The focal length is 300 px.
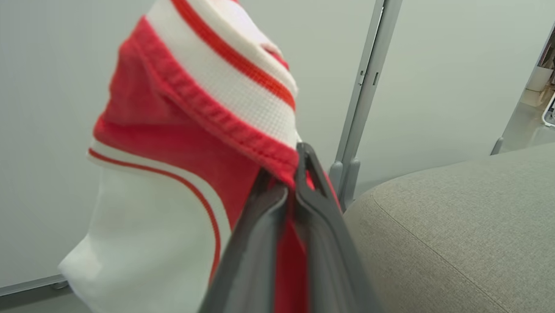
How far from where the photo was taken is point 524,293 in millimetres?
372

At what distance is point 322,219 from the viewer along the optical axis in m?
0.07

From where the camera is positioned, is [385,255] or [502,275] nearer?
[502,275]

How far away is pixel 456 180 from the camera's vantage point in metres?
0.59

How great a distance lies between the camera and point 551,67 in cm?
394.3

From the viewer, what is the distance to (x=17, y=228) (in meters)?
0.50

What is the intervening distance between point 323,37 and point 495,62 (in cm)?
80.9

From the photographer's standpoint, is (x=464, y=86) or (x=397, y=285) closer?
(x=397, y=285)

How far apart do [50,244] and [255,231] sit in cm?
63.7

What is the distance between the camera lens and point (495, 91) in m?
1.13

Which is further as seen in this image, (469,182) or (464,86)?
(464,86)

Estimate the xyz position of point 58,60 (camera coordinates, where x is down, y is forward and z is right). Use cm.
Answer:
(-13.8, 41.4, -31.3)

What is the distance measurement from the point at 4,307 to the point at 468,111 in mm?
1439

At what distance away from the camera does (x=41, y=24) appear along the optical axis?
1.255ft

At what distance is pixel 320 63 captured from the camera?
2.154 ft

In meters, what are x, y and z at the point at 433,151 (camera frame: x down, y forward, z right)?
(-0.020, 1.099, 0.586)

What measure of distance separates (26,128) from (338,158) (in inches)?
27.07

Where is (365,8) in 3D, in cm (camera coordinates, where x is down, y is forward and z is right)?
(-33.6, 64.8, 20.1)

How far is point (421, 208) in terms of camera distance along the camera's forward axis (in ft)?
1.66

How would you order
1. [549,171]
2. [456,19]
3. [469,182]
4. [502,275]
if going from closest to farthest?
[502,275]
[469,182]
[549,171]
[456,19]

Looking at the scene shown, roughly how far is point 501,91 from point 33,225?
152.1cm

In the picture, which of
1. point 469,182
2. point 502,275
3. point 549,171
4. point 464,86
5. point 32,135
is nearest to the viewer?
point 502,275

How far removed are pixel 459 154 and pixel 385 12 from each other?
0.81 metres
